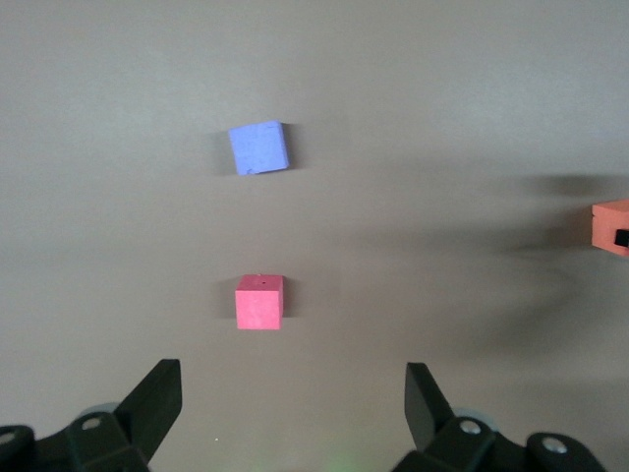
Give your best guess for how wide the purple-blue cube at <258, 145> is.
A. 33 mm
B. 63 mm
B
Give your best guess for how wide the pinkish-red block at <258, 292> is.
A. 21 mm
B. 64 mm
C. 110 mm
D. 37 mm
B
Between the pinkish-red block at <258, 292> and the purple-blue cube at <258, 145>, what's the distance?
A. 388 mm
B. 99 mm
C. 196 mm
C
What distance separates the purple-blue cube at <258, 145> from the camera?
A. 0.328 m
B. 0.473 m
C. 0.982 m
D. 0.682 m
B
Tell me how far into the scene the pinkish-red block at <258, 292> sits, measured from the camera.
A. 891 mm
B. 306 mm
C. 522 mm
C
